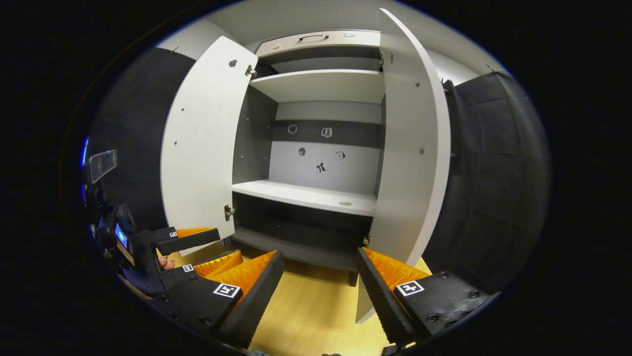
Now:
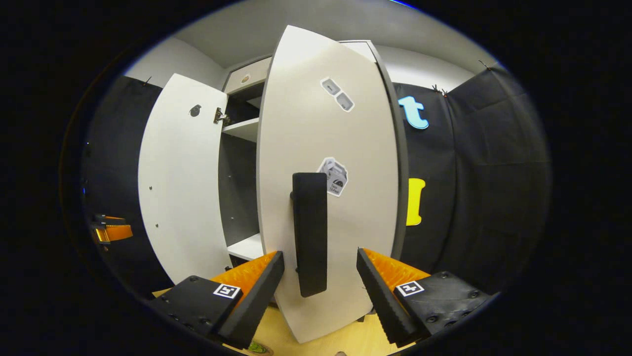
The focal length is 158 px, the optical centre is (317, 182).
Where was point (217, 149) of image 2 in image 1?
[243, 95]
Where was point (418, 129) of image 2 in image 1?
hidden
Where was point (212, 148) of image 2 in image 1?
[238, 94]
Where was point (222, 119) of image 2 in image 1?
[251, 74]
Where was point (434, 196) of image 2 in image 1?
hidden
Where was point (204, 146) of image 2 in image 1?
[233, 90]
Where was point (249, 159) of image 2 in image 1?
[265, 111]
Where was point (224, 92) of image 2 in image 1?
[256, 54]
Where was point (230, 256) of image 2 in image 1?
[232, 193]
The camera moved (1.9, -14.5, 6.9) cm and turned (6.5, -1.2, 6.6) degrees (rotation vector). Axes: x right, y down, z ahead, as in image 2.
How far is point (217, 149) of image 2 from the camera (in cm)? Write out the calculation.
Match in image 1: (243, 95)
Lens distortion: too large to triangulate
Depth by eye ~ 40.0 cm
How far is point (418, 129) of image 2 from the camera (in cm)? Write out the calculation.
Match in image 1: hidden, so can't triangulate
Depth by eye ~ 89.6 cm
